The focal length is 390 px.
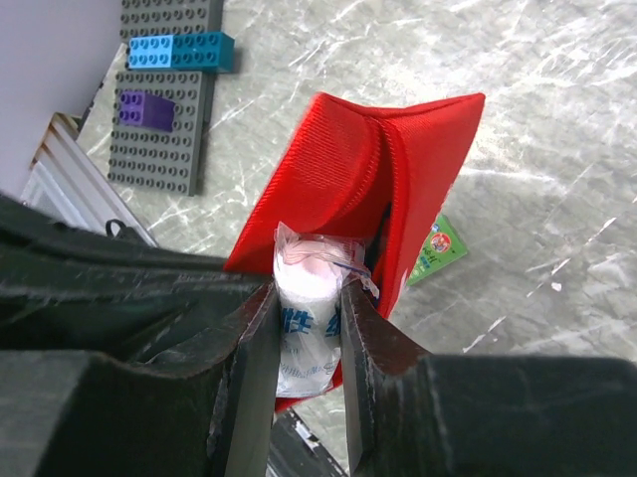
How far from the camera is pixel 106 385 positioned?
0.117 feet

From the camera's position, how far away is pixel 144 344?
0.141m

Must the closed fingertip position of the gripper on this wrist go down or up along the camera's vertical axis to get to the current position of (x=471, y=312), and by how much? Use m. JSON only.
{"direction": "down", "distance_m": 0.043}

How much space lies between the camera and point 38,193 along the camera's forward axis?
0.541 m

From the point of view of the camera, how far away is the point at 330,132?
0.118 meters

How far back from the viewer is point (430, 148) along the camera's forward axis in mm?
131

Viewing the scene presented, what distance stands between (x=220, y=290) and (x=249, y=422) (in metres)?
0.074

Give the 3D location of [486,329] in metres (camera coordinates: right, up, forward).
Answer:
(0.128, -0.074, 0.310)

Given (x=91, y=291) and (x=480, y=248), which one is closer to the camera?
(x=91, y=291)

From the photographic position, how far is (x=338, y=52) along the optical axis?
35.0 centimetres

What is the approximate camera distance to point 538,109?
0.941 ft

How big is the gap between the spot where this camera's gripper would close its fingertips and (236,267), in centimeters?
3.1

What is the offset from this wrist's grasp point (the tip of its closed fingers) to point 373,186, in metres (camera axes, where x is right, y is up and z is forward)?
(0.022, 0.036, -0.016)

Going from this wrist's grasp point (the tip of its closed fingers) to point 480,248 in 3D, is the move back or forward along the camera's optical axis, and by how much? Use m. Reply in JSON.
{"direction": "forward", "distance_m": 0.160}

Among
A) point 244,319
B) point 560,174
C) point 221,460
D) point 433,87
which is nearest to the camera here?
point 221,460

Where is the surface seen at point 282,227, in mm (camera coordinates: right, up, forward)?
(-15, 3, 138)

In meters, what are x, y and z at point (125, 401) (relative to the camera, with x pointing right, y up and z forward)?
(-0.020, -0.017, 0.039)

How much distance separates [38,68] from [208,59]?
0.828ft

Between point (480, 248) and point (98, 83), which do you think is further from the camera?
point (98, 83)

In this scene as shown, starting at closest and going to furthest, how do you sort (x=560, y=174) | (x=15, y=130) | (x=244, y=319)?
(x=244, y=319) < (x=560, y=174) < (x=15, y=130)

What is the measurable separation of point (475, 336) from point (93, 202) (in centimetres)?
47.1

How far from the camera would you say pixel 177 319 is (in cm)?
14.6

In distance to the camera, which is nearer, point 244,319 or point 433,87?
point 244,319

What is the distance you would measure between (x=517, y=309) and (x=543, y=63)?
185 millimetres

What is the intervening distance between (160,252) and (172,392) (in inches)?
4.32

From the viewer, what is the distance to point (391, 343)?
0.275 feet

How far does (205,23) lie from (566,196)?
363mm
